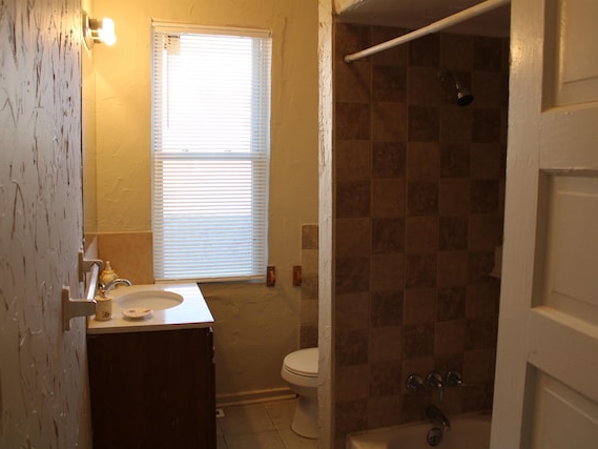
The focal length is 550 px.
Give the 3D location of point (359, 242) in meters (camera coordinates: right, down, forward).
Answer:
(0.23, 0.07, 2.10)

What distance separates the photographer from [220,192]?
3.30 meters

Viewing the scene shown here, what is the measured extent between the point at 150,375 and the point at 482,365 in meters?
1.40

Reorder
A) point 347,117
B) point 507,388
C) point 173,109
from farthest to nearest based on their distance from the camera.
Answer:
point 173,109 → point 347,117 → point 507,388

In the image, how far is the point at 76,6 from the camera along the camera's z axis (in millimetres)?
1648

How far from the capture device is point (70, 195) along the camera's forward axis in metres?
1.47

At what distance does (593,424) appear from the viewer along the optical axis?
34.9 inches

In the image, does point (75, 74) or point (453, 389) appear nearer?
point (75, 74)

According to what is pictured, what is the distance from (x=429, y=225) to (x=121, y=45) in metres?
1.98

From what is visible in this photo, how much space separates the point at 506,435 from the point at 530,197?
48 centimetres

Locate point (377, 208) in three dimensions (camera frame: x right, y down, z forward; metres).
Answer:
(0.30, -0.06, 2.11)

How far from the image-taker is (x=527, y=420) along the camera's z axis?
40.6 inches

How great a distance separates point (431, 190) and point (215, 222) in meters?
1.55

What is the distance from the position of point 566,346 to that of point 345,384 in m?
1.30

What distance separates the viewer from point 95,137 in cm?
298

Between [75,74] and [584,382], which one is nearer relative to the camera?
[584,382]

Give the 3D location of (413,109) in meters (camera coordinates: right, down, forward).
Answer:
(0.44, -0.44, 2.11)

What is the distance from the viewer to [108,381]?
7.44 ft

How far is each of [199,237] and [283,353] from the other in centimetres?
90

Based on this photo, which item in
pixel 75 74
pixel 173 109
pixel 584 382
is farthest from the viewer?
pixel 173 109

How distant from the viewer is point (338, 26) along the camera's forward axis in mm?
1986

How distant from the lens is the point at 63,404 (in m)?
1.14

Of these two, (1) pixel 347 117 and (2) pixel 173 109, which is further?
(2) pixel 173 109
